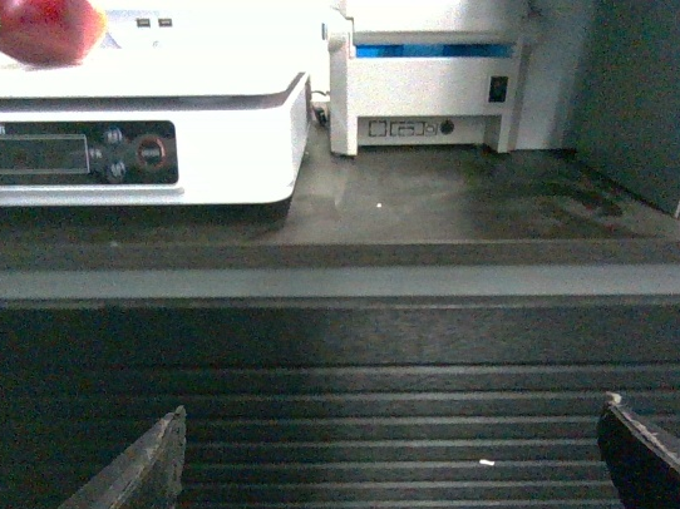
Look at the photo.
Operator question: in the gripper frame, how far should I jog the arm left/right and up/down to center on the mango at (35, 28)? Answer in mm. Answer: left 195 mm / up 66 mm
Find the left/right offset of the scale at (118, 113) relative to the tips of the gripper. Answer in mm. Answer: left 133 mm
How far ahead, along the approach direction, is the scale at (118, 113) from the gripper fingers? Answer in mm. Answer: 218 mm
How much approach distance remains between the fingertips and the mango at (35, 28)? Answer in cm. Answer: 27.1 cm
